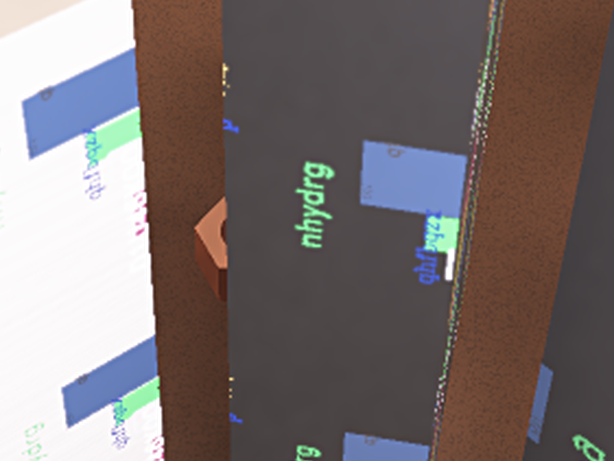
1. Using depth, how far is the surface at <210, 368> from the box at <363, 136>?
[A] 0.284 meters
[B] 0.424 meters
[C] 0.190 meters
A
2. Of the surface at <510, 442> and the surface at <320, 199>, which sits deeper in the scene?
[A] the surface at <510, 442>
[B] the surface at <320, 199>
A
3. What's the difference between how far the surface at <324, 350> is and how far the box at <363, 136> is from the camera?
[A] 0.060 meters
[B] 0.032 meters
A
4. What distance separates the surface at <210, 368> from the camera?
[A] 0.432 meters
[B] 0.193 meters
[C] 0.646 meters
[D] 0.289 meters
C
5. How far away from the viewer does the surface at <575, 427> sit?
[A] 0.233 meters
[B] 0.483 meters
B
